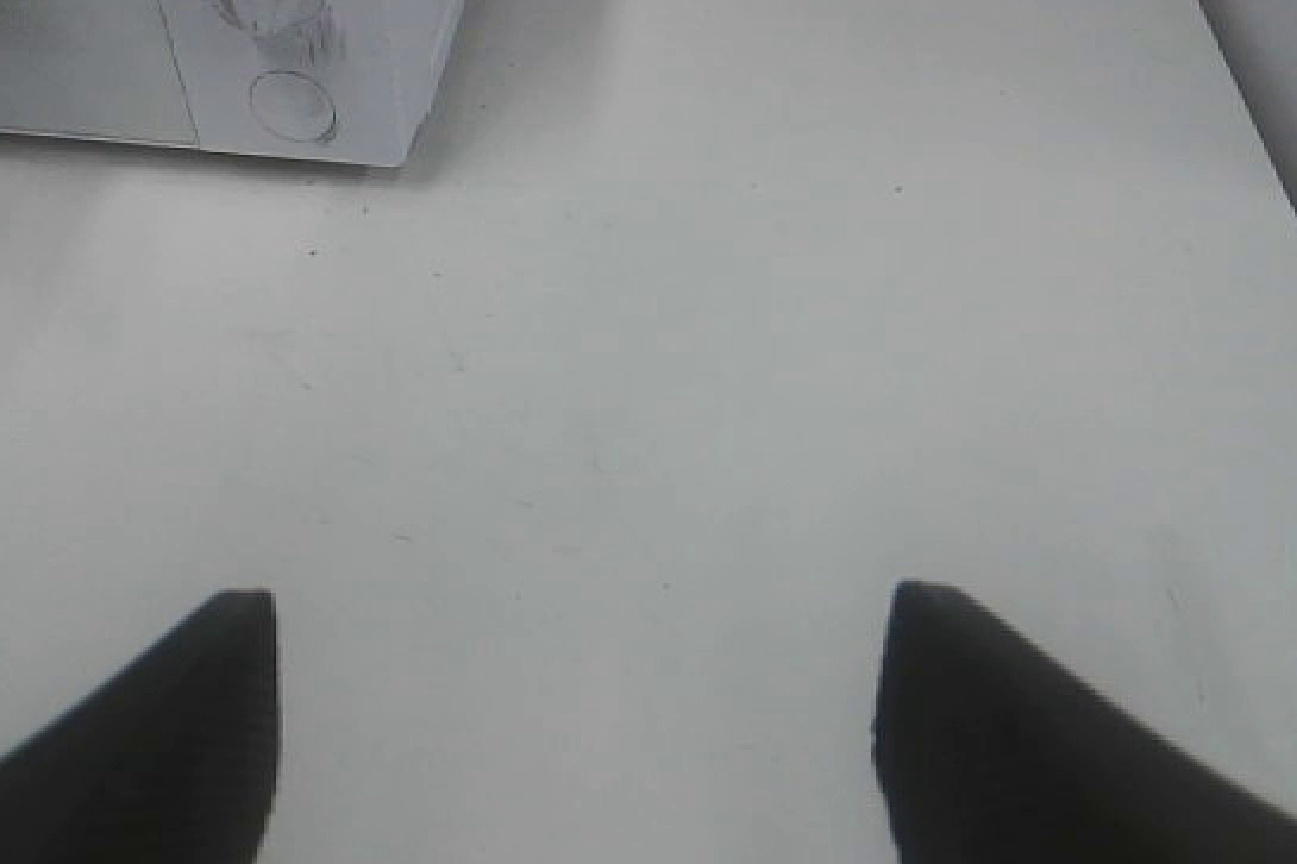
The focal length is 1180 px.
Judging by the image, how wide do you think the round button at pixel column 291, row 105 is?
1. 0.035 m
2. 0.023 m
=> 1. 0.035 m
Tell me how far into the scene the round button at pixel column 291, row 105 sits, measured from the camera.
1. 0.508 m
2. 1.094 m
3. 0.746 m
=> 1. 0.508 m
